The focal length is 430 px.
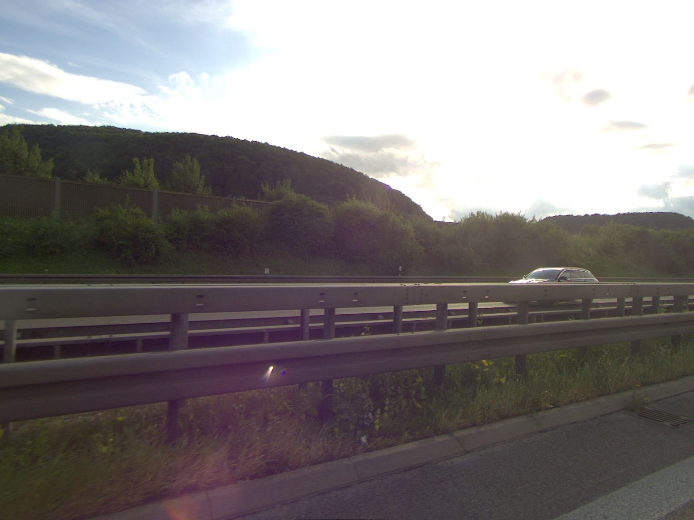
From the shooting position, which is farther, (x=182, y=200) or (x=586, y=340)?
(x=182, y=200)

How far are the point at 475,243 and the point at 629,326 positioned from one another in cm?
3057

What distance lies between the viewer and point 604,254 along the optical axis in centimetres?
4896

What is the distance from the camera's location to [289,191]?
3363 cm

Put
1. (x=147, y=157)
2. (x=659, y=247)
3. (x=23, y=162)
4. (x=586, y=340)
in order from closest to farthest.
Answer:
(x=586, y=340), (x=23, y=162), (x=147, y=157), (x=659, y=247)

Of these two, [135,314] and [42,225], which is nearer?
[135,314]

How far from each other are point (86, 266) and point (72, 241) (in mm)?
2187

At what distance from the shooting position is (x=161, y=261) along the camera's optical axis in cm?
2270

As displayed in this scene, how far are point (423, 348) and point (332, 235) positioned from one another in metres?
25.5

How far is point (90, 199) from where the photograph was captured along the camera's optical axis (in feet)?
80.1

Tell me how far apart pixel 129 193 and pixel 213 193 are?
5.00 m

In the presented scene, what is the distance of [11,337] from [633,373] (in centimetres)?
683

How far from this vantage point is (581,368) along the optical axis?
17.8 ft

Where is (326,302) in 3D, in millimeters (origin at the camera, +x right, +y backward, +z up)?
(-174, -3615, -343)

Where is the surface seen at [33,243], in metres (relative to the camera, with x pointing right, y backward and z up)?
(-14.49, -19.65, 0.72)

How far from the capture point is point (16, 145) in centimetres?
2419

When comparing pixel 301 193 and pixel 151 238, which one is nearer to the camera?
pixel 151 238

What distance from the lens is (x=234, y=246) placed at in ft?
83.9

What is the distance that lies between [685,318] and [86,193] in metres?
27.2

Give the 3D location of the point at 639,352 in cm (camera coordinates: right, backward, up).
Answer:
(463, -679, -141)

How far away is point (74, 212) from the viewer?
78.4 feet

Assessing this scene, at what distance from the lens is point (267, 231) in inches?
1143

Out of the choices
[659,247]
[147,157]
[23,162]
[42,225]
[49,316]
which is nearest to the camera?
[49,316]
